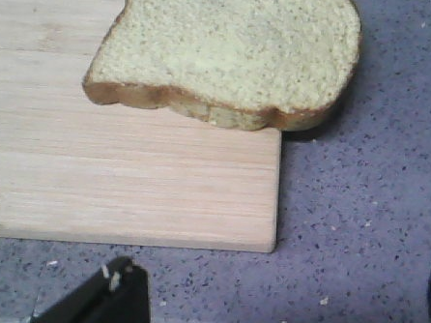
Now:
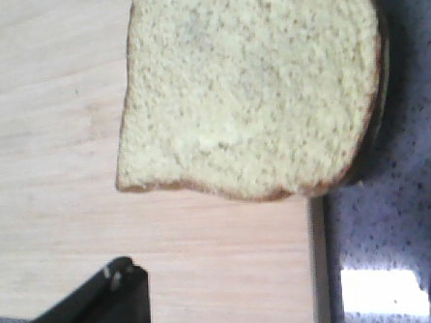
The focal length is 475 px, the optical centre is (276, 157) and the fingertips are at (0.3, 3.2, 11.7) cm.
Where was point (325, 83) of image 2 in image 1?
[319, 49]
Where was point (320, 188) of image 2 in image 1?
[308, 112]
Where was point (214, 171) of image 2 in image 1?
[208, 85]
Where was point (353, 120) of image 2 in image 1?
[338, 75]
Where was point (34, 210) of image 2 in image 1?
out of view
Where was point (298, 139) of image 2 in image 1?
[293, 78]
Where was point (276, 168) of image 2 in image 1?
[271, 93]
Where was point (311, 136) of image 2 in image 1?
[304, 78]
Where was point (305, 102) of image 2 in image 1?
[302, 56]
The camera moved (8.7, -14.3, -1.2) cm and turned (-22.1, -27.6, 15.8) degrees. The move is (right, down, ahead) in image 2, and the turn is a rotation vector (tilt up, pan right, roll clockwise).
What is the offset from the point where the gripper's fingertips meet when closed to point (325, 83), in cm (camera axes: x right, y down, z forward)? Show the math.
Same point in image 1: (319, 49)
Lens distortion: small
Without the rotation = (319, 49) rotated by (22.1, 27.6, -15.8) degrees = (541, -273)
Shift in y = -273 − 83 = -356 px
Pixels from centre = -273 − 157 = -430 px
Depth = (focal length × move down − pixels from centre × move ahead) / shift = (475 × (-14.3) − (-430) × (-1.2)) / (-356) = (-6792.5 − 516) / (-356) = -7308.5 / (-356) = 20.5 cm
Right of the camera = (x − centre x) × depth / focal length = (325 − 276) × 20.5 / 475 = 2.1 cm
Down from the camera = (y − centre y) × depth / focal length = (83 − 157) × 20.5 / 475 = -3.2 cm
From the fingertips = (right, down, depth) − fingertips = (2.1, -3.2, 20.5) − (0.3, 3.2, 11.7) = (1.8, -6.4, 8.8) cm
Would the fingertips close on that exact spot? no
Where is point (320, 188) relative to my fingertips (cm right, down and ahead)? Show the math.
Same point in image 1: (308, 112)
Lens distortion: small
Without the rotation = (308, 112) rotated by (22.1, 27.6, -15.8) degrees = (540, -168)
Shift in y = -168 − 188 = -356 px
Pixels from centre = -168 − 157 = -325 px
Depth = (focal length × move down − pixels from centre × move ahead) / shift = (475 × (-14.3) − (-325) × (-1.2)) / (-356) = (-6792.5 − 390) / (-356) = -7182.5 / (-356) = 20.2 cm
Right of the camera = (x − centre x) × depth / focal length = (320 − 276) × 20.2 / 475 = 1.9 cm
Down from the camera = (y − centre y) × depth / focal length = (188 − 157) × 20.2 / 475 = 1.3 cm
From the fingertips = (right, down, depth) − fingertips = (1.9, 1.3, 20.2) − (0.3, 3.2, 11.7) = (1.6, -1.9, 8.5) cm
Would the fingertips close on that exact spot? no
